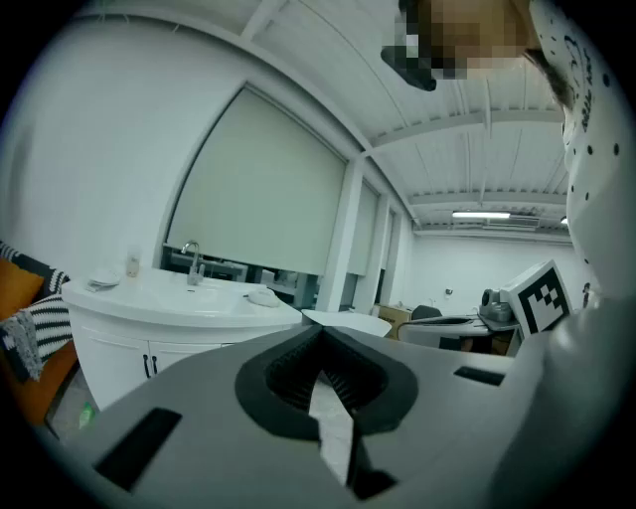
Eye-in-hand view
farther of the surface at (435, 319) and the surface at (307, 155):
the surface at (307, 155)
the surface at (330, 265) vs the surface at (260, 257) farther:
the surface at (330, 265)
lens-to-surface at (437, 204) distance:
2.5 meters
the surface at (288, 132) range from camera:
1.3 meters
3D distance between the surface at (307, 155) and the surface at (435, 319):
1.8 meters
